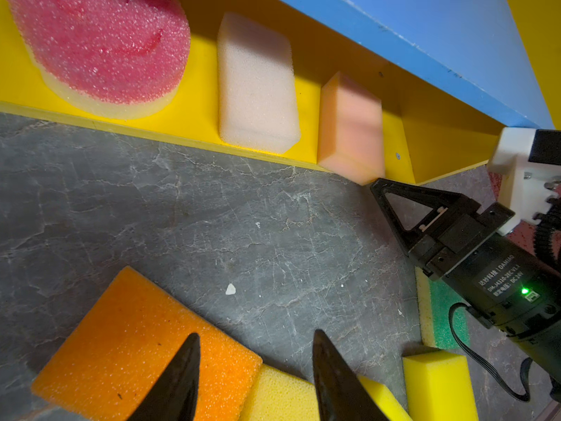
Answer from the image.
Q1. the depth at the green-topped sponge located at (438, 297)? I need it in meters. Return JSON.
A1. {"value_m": 0.294}

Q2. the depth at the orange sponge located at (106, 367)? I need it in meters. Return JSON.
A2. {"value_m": 0.133}

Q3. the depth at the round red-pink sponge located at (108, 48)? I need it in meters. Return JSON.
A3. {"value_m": 0.144}

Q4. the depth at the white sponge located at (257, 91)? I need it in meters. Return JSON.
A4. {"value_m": 0.206}

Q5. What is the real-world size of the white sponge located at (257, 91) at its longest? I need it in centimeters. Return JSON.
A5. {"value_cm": 11.4}

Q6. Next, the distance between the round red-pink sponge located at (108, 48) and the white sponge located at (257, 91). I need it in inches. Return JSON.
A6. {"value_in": 4.3}

